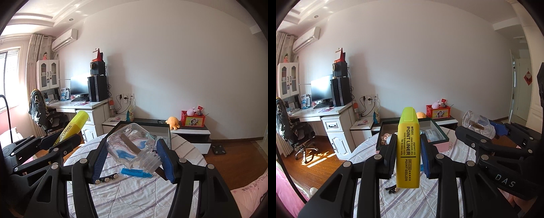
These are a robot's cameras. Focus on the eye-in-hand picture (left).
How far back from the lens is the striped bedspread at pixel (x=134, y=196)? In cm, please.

It's roughly 22.1 centimetres from the lens.

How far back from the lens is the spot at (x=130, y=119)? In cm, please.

It's roughly 151.7 centimetres from the lens.

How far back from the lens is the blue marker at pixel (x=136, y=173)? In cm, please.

It's roughly 29.6 centimetres from the lens.

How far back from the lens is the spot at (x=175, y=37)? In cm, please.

It's roughly 111.9 centimetres from the lens.

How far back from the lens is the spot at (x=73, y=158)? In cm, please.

It's roughly 36.0 centimetres from the lens.

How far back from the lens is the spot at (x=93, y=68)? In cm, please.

It's roughly 131.2 centimetres from the lens.

